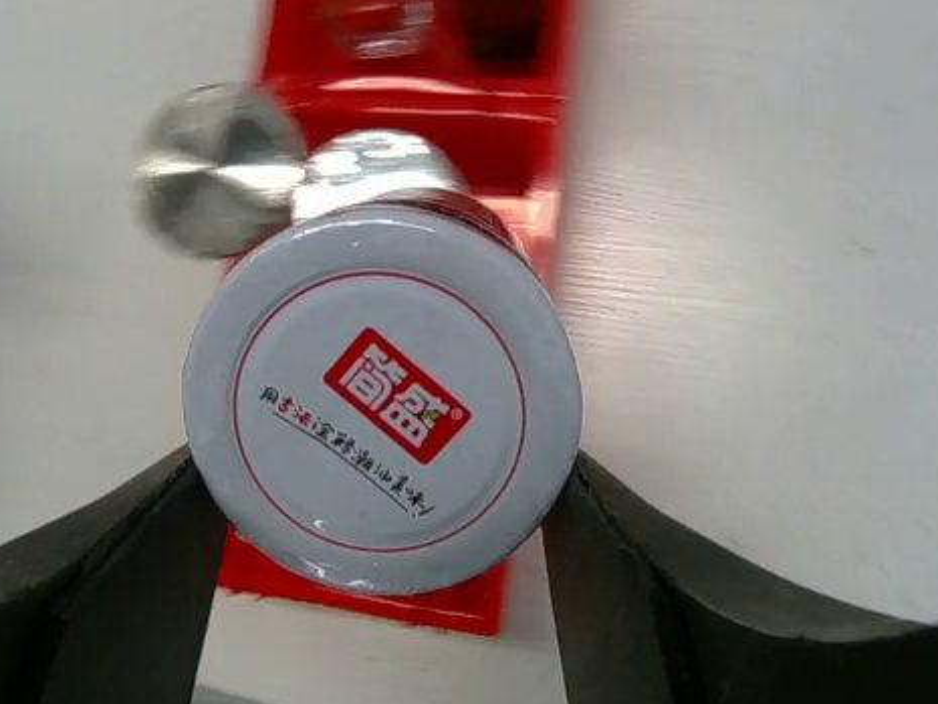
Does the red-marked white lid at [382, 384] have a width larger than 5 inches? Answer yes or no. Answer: no
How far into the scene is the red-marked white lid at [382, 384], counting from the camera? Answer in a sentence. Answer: The red-marked white lid at [382, 384] lies at roughly 4.4 inches from the camera.
